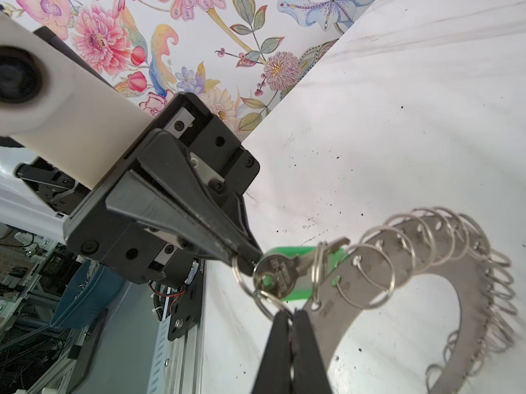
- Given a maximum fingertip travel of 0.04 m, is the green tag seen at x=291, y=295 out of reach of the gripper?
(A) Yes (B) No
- B
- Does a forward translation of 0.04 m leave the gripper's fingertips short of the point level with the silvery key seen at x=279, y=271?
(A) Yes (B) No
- B
